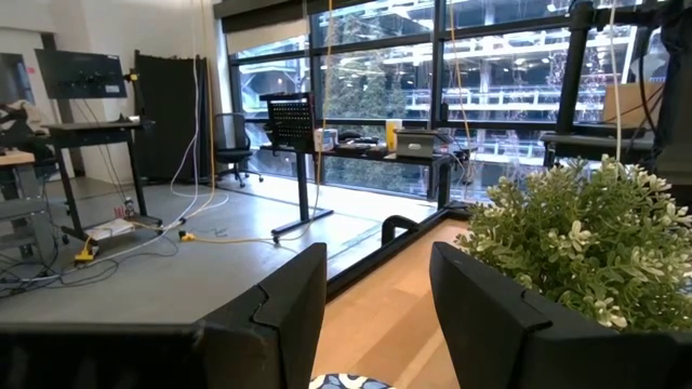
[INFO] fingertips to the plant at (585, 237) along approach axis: 4.2 inches
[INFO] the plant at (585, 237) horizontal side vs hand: right
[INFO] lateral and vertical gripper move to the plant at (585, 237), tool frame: 5.6 inches to the right, 1.8 inches down
